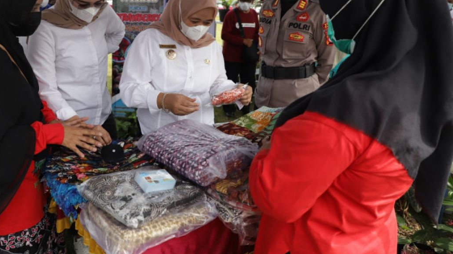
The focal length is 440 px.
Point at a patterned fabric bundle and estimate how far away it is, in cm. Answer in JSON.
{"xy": [135, 200], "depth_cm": 118.3}
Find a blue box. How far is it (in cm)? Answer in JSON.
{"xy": [155, 180], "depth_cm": 123.8}
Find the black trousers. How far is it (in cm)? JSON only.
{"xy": [241, 78], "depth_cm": 440.1}
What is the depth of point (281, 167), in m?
1.072
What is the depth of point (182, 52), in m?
1.805
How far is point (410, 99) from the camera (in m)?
1.034
